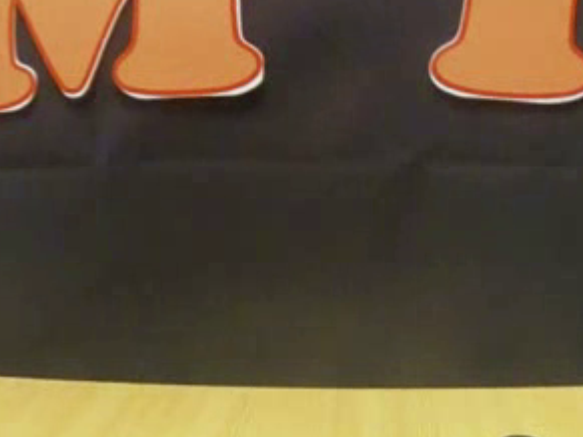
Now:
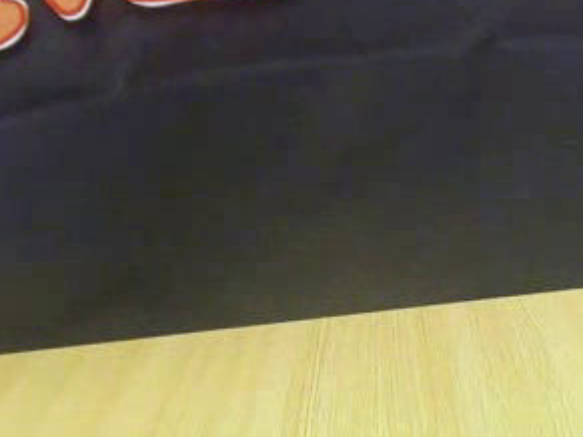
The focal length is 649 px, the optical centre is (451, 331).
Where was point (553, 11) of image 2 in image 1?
[477, 139]
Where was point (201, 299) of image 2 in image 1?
[147, 356]
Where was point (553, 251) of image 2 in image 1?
[458, 349]
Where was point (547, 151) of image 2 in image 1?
[460, 261]
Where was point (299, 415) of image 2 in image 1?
out of view
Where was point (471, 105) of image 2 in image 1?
[396, 216]
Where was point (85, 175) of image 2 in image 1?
[64, 233]
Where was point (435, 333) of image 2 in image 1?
[343, 411]
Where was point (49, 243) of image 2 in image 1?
[24, 286]
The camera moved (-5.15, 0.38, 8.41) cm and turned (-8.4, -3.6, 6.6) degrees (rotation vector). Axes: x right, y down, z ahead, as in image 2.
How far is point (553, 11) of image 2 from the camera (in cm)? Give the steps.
Same point in image 1: (477, 139)
Lens distortion: too large to triangulate
Estimated depth ≈ 46.5 cm
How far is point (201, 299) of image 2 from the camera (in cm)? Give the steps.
Same point in image 1: (147, 356)
Lens distortion: too large to triangulate
Estimated depth ≈ 61.8 cm
